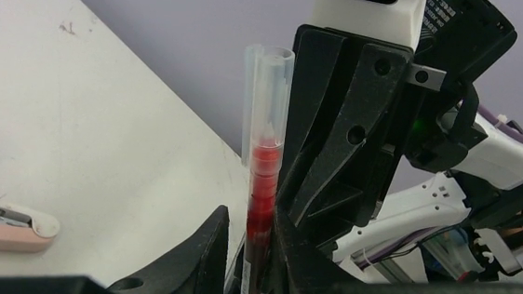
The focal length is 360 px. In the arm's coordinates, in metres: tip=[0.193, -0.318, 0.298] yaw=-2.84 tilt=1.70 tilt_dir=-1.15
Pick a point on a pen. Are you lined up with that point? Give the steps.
Pen: pixel (270, 65)
Spot straight below the gripper: below the image
Gap right in the image ≈ -0.042 m
Gap up in the image ≈ -0.007 m (measured in the arm's xy plane; from this camera angle, the point appears above the landing spot)
Image right, in the arm's axes = (cos(yaw), sin(yaw)) = (cos(-2.84), sin(-2.84)) = (-0.955, -0.297)
Image up, in the arm's axes = (-sin(yaw), cos(yaw)) = (0.297, -0.955)
Move = gap right × image right + gap up × image up = -0.042 × (-0.955, -0.297) + (-0.007) × (0.297, -0.955) = (0.038, 0.019) m
New position = tip + move = (0.193, -0.318) + (0.038, 0.019) = (0.231, -0.299) m
Length of the move = √(0.038² + 0.019²) = 0.042 m
Lined up (within 0.02 m)? 0.042 ≥ 0.02, so no
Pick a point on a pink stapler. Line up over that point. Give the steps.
Pink stapler: pixel (17, 228)
Spot straight below the gripper: below the image
Gap right in the image ≈ -0.070 m
Gap up in the image ≈ 0.134 m
Image right, in the arm's axes = (cos(yaw), sin(yaw)) = (cos(-2.84), sin(-2.84)) = (-0.955, -0.297)
Image up, in the arm's axes = (-sin(yaw), cos(yaw)) = (0.297, -0.955)
Move = gap right × image right + gap up × image up = -0.070 × (-0.955, -0.297) + 0.134 × (0.297, -0.955) = (0.107, -0.107) m
New position = tip + move = (0.193, -0.318) + (0.107, -0.107) = (0.300, -0.425) m
Length of the move = √(0.107² + (-0.107)²) = 0.151 m
Lined up before moving (within 0.02 m)? 0.151 ≥ 0.02, so no
